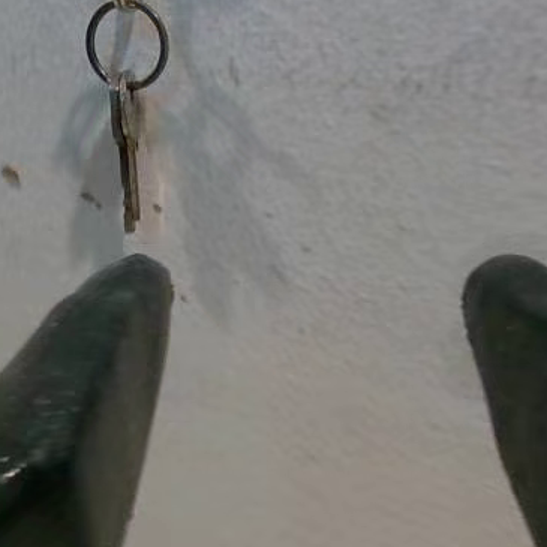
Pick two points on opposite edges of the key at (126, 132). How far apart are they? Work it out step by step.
Physical size ≈ 5.2 cm
Edges: (120, 77), (136, 222)
Size in the image = √((136 - 120)² + (222 - 77)²) = 146 px
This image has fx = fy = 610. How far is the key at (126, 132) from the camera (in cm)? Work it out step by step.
Depth = focal length · physical size / size in the image = 610 · 5.2 / 146 = 21.7 cm
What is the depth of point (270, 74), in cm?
19.2
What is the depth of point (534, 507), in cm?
7.9
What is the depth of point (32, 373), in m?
0.07
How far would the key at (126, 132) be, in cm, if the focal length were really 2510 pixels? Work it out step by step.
Depth = focal length · physical size / size in the image = 2510 · 5.2 / 146 = 89.4 cm
